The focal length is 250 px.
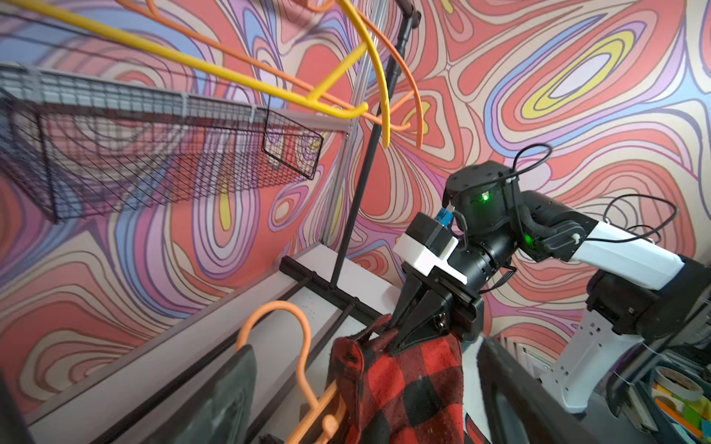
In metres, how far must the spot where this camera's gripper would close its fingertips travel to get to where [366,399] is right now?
0.178

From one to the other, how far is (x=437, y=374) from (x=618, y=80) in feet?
2.467

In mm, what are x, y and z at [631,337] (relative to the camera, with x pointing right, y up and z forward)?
(429, -173, 386)

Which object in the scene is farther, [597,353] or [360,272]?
[360,272]

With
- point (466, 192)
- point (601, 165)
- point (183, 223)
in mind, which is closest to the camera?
point (466, 192)

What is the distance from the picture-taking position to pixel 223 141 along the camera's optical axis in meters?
0.519

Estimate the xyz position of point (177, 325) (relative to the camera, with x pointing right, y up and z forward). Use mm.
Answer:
(-411, -229, 569)

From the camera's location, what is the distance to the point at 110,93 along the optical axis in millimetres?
307

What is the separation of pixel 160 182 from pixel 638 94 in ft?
3.351

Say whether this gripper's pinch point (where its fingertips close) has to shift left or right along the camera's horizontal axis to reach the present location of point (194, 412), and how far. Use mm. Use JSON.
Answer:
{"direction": "left", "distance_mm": 42}

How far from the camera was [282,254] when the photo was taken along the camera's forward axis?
85.7 cm

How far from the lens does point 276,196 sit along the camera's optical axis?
0.731 metres

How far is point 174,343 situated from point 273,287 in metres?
0.258

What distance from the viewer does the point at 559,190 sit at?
0.671 meters

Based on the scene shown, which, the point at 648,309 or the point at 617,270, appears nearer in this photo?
the point at 617,270

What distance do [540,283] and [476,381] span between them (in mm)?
337

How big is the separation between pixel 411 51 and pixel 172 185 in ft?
2.371

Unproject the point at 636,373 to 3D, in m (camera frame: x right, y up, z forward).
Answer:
(0.754, -0.393, 0.669)

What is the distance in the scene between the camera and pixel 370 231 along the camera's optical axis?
0.968 meters

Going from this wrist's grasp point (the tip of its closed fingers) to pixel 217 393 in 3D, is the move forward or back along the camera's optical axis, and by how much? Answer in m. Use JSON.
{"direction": "back", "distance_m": 0.024}

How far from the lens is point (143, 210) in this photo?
17.18 inches

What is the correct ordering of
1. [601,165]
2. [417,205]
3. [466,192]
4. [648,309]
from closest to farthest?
[466,192], [648,309], [601,165], [417,205]

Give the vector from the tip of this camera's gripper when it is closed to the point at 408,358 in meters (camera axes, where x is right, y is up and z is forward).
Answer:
(0.058, -0.096, 0.183)

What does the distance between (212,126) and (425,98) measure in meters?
0.599

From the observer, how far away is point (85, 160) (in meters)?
0.347

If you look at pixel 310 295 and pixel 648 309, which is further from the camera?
pixel 310 295

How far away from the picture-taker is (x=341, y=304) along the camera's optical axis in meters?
0.727
